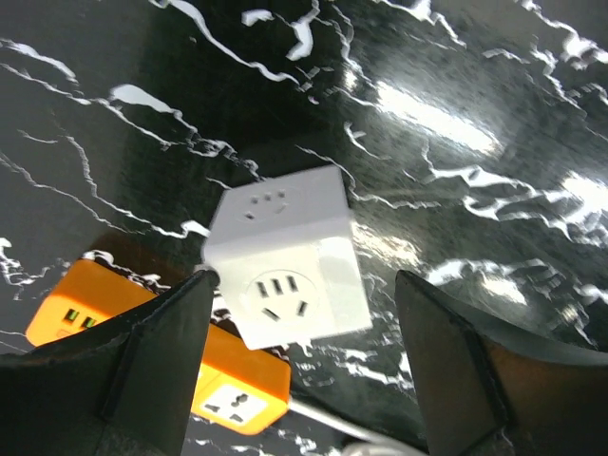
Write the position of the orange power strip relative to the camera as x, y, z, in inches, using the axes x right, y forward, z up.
(-1.6, 9.2, -4.0)
